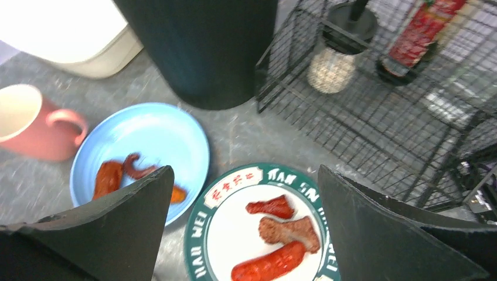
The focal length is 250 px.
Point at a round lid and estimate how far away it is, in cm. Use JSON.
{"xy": [349, 16], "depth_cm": 29.0}
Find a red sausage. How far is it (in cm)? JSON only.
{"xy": [271, 266], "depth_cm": 29.4}
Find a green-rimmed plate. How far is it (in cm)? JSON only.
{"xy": [223, 241], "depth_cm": 33.1}
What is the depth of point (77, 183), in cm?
35.6
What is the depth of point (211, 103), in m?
0.400
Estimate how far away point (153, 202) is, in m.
0.118
